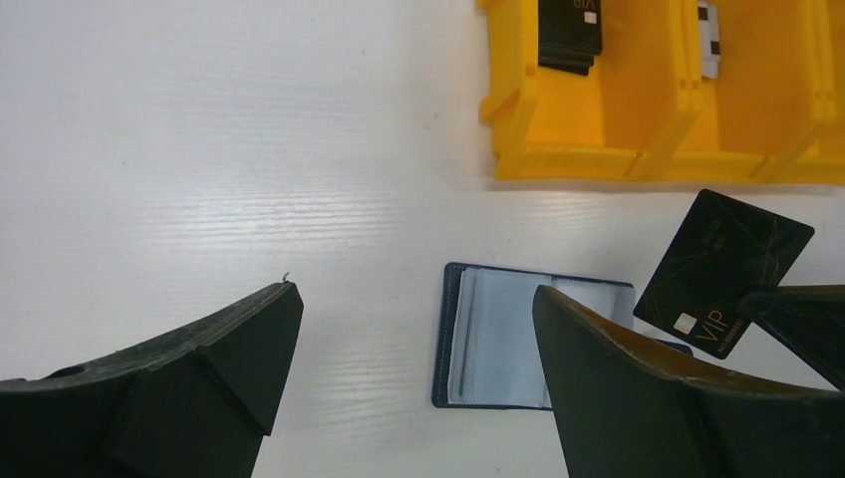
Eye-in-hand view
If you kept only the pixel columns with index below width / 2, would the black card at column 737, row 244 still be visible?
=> No
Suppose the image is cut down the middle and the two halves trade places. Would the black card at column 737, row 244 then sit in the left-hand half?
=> Yes
